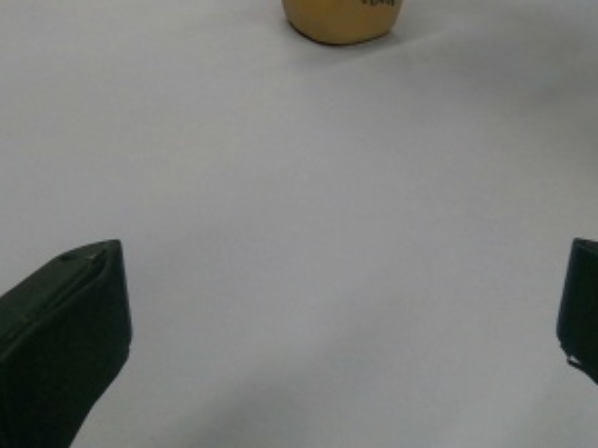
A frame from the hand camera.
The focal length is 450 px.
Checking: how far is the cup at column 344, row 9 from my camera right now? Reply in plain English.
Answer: Depth: 29.1 centimeters.
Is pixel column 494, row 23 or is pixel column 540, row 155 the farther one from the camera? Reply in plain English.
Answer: It's pixel column 494, row 23.
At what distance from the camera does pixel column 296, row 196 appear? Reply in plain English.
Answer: Estimated at 20.2 centimeters.
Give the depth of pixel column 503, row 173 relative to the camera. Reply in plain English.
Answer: Around 23.2 centimeters.
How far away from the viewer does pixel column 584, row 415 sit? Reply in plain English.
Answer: The camera is 14.5 centimeters from pixel column 584, row 415.
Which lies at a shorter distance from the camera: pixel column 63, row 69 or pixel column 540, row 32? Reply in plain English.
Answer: Pixel column 63, row 69, by the look of it.
